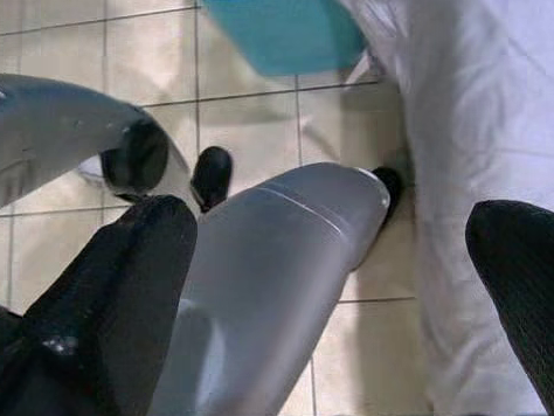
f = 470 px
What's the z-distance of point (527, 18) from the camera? 28.9 centimeters
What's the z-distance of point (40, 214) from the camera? 86.6 centimeters
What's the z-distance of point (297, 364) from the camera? 21.2 centimeters
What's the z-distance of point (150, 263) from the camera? 8.1 centimeters
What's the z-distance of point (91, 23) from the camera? 86.7 centimeters
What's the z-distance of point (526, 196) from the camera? 28.3 centimeters
